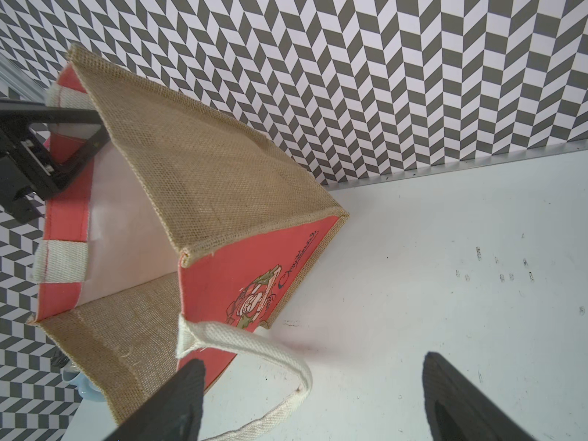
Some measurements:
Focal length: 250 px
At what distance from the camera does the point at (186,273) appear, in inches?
4.8 inches
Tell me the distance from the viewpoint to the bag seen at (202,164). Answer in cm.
17.8 centimeters
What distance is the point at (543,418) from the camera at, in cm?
25.3 centimeters
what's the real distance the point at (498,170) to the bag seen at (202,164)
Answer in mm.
497 millimeters
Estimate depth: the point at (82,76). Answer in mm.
155 millimeters
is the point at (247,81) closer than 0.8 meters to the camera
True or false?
True
